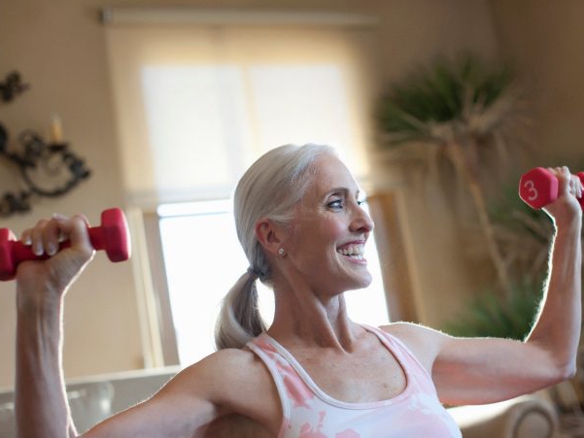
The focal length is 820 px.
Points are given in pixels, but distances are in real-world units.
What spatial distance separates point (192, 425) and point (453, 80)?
3.80 m

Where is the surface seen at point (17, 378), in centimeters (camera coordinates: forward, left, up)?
(86, 29, -17)

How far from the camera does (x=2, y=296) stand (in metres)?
3.89

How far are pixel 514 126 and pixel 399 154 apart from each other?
2.53ft

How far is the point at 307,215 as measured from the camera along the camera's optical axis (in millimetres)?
1249

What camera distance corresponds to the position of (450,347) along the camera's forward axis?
52.8 inches

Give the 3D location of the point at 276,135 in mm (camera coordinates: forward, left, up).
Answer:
(4487, 85, 457)

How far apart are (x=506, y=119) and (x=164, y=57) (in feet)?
6.49

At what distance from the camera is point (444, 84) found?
14.7 ft

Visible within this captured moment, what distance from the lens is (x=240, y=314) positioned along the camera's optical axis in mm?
1340

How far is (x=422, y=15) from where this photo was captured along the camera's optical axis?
5.10 meters

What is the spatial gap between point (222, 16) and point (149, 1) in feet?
1.31

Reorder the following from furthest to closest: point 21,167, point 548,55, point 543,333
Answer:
point 548,55, point 21,167, point 543,333

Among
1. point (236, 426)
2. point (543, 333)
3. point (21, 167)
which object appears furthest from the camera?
point (21, 167)

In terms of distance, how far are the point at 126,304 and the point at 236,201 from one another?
2.90 meters

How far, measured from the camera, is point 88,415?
7.01 ft

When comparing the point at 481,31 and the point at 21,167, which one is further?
the point at 481,31

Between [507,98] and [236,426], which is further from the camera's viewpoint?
[507,98]

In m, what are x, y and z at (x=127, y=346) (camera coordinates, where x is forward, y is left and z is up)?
(4.05, 0.81, -0.63)

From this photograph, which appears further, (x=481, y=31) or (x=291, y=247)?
(x=481, y=31)

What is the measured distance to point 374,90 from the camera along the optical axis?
4815 mm

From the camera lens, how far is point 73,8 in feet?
14.1

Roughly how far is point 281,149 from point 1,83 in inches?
126
